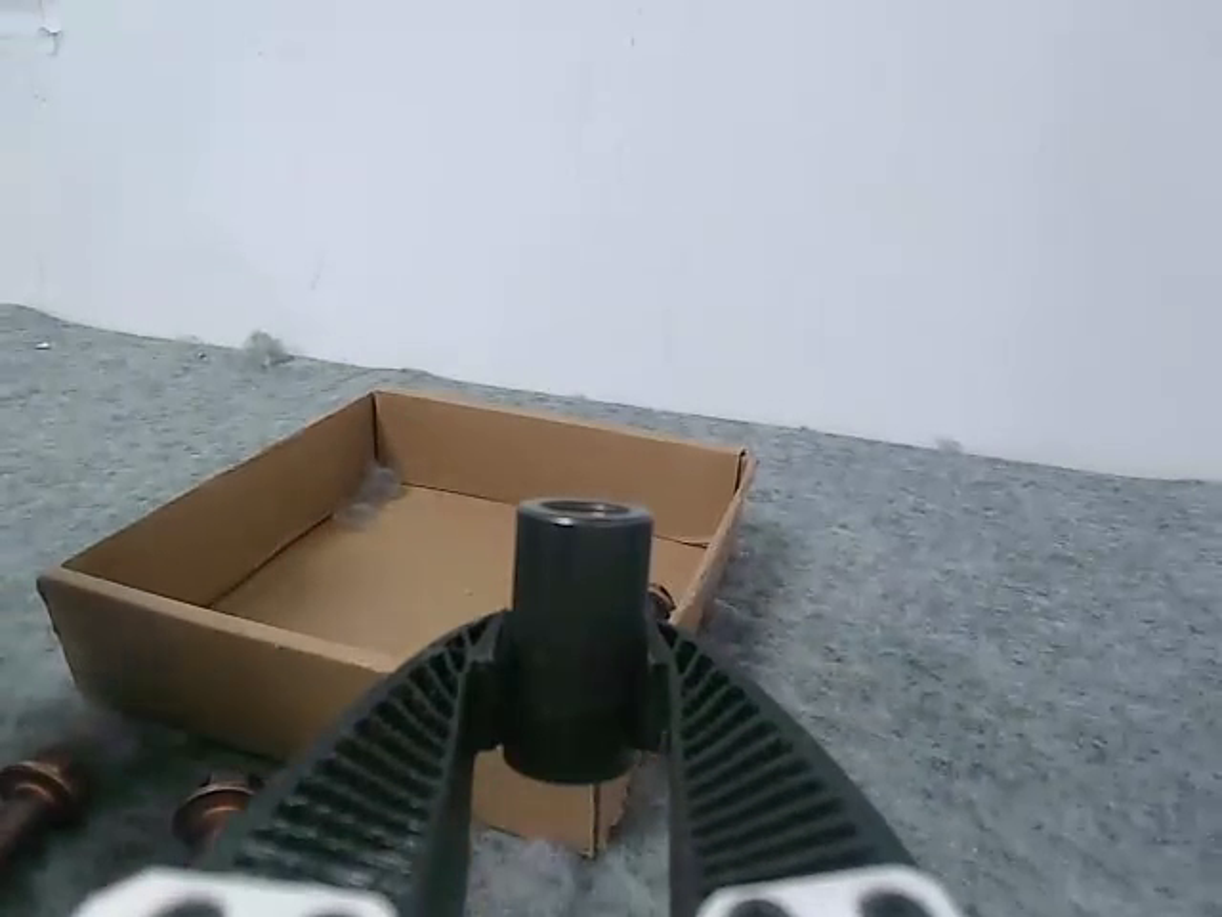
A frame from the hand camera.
Query: How long is it, the black sleeve at 577,575?
Result: 0.036 m
Query: How broad is the black sleeve at 577,575?
Result: 0.018 m
Query: depth from camera for the black sleeve at 577,575
Result: 0.108 m
